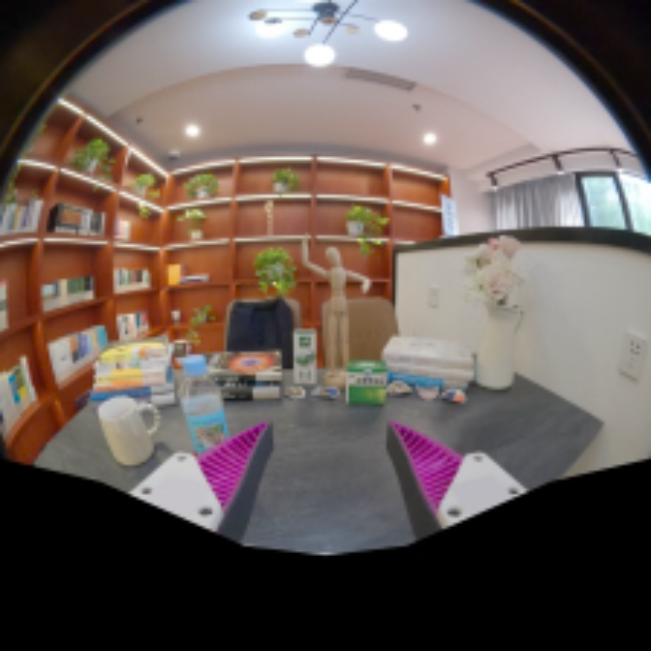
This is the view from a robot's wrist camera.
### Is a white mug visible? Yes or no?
yes

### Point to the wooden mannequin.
(338, 297)

